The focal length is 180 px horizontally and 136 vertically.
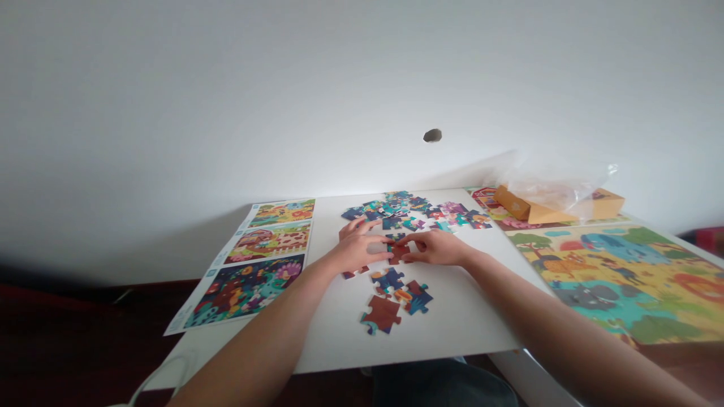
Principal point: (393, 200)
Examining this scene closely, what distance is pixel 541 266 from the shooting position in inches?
12.31

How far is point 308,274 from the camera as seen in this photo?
264mm

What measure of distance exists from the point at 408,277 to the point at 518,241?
0.249 meters

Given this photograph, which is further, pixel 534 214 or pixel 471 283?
pixel 534 214

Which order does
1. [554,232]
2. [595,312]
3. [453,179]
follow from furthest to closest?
1. [453,179]
2. [554,232]
3. [595,312]

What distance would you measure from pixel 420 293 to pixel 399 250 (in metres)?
0.101

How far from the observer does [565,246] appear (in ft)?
1.142

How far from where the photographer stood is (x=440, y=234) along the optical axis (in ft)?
1.022

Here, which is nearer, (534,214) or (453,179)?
(534,214)

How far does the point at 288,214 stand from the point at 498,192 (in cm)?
56.8

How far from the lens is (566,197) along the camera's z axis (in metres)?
0.371

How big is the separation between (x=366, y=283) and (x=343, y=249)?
0.087m

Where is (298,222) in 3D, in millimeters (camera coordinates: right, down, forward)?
(-235, 72, 438)

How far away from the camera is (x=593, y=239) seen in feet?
1.180

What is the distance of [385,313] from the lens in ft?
0.849

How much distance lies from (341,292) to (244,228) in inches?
12.79

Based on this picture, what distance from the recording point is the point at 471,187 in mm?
555

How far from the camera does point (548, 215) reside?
1.293 feet

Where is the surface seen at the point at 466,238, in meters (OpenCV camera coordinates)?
(0.159, 0.107, 0.378)

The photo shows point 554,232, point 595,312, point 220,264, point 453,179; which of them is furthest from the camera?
point 453,179

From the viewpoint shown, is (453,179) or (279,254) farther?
(453,179)

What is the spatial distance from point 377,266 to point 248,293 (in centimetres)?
21.9

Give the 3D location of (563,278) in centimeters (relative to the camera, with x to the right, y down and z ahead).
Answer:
(28.5, 17.1, 29.2)
